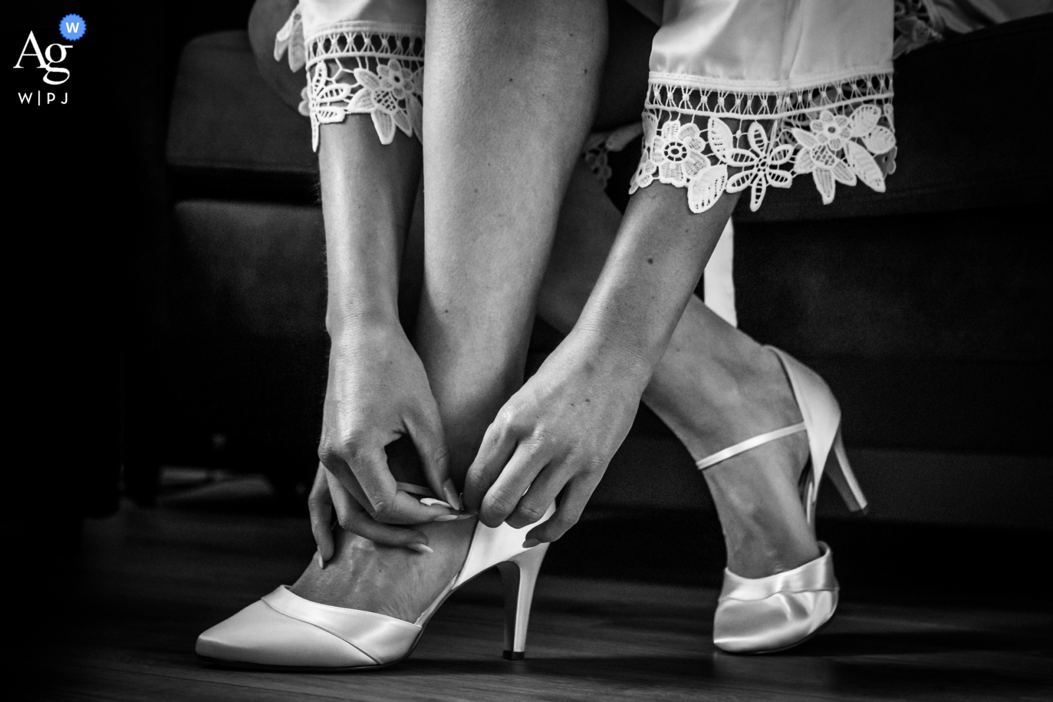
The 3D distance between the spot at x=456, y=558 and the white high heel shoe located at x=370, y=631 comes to eight centimetres.
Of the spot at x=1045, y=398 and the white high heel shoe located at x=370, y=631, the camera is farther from the spot at x=1045, y=398.
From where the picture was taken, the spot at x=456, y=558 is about one hundred eleven centimetres away.
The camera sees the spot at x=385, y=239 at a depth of one hundred twelve centimetres.
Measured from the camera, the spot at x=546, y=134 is one hundred ten centimetres away.
